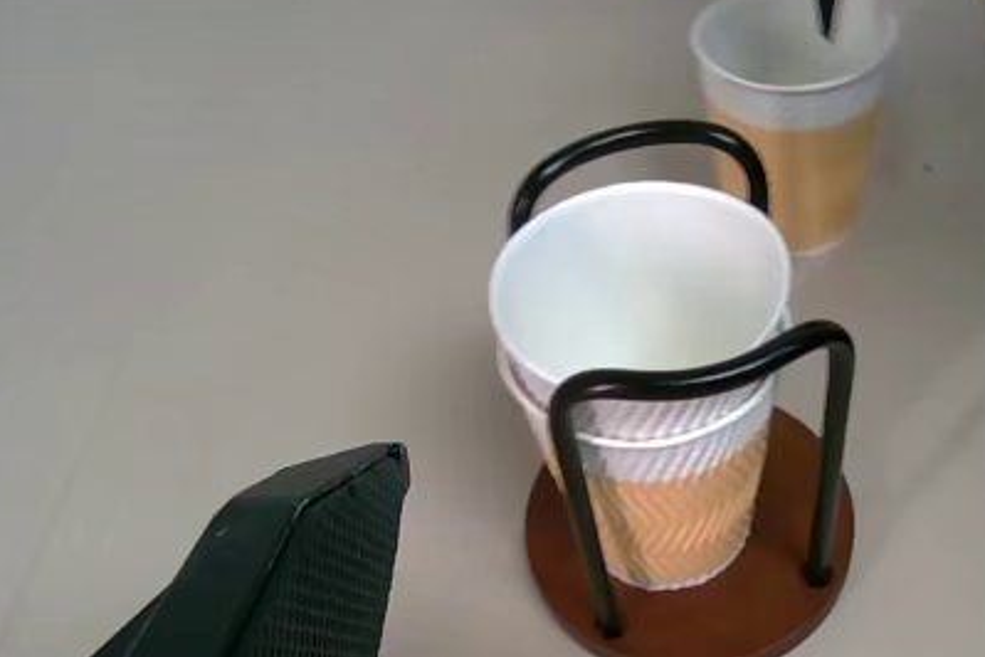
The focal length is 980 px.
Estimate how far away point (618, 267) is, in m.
0.265
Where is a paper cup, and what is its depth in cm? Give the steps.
Pixel: (796, 92)
Edge pixels: (703, 95), (875, 130)
Span in the image = sqrt((875 - 703)**2 + (130 - 95)**2) = 176 px
Real span ~ 6.1 cm
Distance from the camera = focal length * real span / span in the image = 980 * 6.1 / 176 = 34.0 cm
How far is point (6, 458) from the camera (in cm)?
37.2
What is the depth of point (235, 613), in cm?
6.6
